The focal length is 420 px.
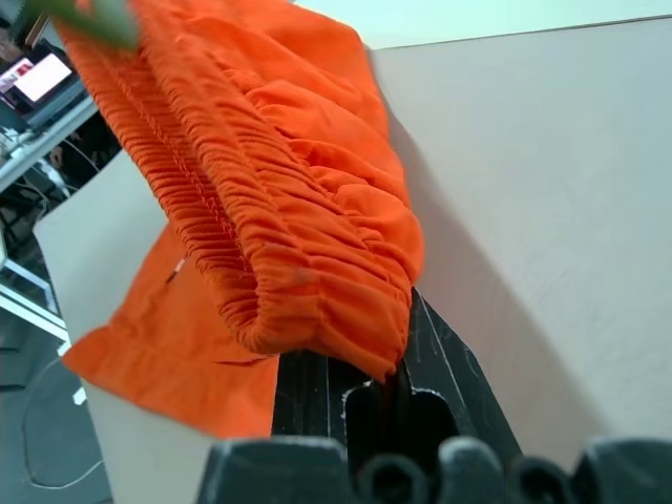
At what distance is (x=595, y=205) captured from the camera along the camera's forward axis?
0.603ft

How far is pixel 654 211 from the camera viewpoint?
168mm

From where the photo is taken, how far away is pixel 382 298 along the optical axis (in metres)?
0.067

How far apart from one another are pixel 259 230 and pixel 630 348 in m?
0.147

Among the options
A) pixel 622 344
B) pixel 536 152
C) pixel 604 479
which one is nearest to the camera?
pixel 604 479

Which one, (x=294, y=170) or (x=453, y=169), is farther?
(x=453, y=169)

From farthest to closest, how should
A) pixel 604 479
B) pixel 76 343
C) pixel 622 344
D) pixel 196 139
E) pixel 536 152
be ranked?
1. pixel 76 343
2. pixel 536 152
3. pixel 622 344
4. pixel 196 139
5. pixel 604 479

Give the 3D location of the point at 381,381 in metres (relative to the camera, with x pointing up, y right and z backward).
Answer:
(-0.020, 0.008, -0.062)

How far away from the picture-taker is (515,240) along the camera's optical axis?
0.635 ft

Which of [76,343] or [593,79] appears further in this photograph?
[76,343]

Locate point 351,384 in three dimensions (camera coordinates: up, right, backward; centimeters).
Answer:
(-2.0, 0.3, -6.0)

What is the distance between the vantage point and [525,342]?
163mm

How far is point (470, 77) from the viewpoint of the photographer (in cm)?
28.6

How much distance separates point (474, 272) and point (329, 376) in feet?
0.478

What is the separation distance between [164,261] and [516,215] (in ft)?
0.927

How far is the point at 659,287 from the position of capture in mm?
151

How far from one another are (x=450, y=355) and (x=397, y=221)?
39mm

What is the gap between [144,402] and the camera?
0.833ft

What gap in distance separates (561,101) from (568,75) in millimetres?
23

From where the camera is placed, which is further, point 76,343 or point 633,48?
point 76,343

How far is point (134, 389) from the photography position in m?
0.265

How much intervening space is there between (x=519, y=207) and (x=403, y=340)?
6.44 inches

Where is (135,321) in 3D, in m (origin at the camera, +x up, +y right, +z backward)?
(-0.056, -0.152, -0.317)
